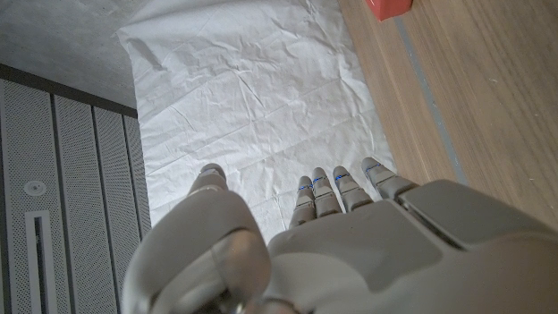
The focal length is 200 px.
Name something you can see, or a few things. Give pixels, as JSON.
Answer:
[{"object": "book", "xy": [390, 5]}]

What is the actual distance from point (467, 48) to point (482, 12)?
30mm

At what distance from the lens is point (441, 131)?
0.273 metres

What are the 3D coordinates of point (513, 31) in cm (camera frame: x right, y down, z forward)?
(17.2, -8.4, 15.0)

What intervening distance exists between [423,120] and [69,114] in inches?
70.48

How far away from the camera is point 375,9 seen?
0.275 metres

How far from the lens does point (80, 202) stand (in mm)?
1142

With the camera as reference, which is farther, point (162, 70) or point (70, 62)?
point (70, 62)

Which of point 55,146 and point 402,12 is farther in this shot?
point 55,146

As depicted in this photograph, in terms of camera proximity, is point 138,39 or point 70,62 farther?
point 70,62

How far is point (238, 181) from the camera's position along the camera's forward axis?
0.642m

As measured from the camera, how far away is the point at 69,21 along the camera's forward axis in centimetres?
92.9

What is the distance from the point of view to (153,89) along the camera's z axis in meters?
0.819

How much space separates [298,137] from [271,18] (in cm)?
37.3

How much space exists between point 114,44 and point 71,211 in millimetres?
878

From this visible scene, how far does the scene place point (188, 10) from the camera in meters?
0.781

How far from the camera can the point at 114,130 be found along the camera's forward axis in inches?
57.50

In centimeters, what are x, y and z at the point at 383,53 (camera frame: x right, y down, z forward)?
(20.1, -18.3, 39.1)
